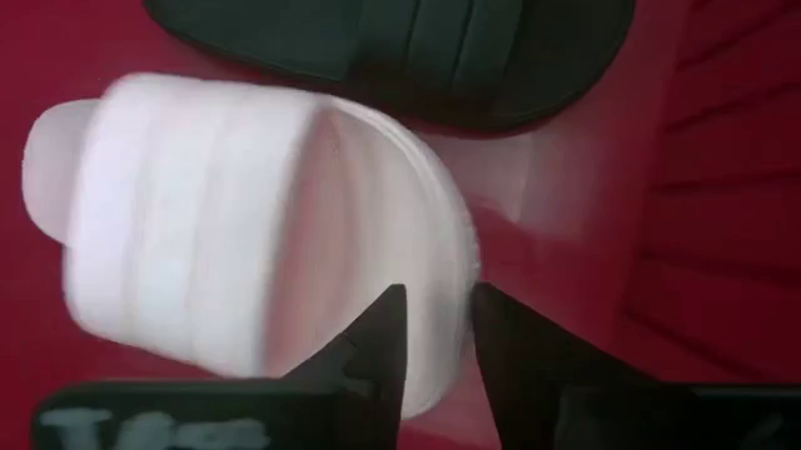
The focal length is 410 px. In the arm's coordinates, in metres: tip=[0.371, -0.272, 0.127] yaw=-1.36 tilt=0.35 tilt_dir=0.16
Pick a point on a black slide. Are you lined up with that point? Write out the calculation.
Black slide: at (473, 64)
Spot straight below the gripper: (417, 259)
Error right in the picture ≈ 0.021 m
Error up in the picture ≈ 0.090 m
Picture right, in the arm's axes = (cos(yaw), sin(yaw)) = (cos(-1.36), sin(-1.36)) = (0.209, -0.978)
Picture up, in the arm's axes = (-sin(yaw), cos(yaw)) = (0.978, 0.209)
Move = error right × picture right + error up × picture up = 0.021 × (0.209, -0.978) + 0.090 × (0.978, 0.209) = (0.092, -0.002) m
Goal = tip + move = (0.371, -0.272) + (0.092, -0.002) = (0.463, -0.274) m
Length of the move = √(0.092² + (-0.002)²) = 0.092 m
Lined up (within 0.02 m)? 0.092 ≥ 0.02, so no
